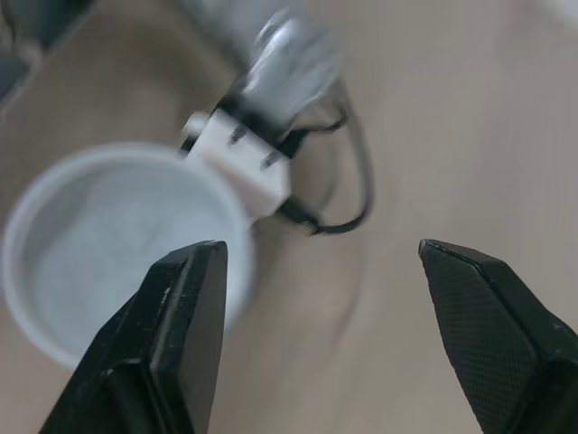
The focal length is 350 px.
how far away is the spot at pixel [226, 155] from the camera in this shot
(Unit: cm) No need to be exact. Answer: 17 cm
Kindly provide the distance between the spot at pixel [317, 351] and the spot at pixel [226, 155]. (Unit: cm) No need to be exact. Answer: 17 cm
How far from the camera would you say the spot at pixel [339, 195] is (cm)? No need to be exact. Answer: 29 cm
